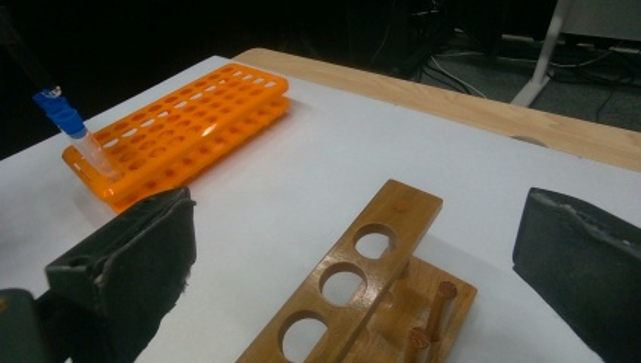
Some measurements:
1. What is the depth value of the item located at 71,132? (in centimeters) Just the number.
25.9
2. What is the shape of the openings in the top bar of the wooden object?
The openings are round.
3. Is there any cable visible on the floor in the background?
Yes, cables are visible.
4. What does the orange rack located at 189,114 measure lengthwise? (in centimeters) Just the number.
24.0
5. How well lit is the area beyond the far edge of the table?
Dimly lit and mostly dark.
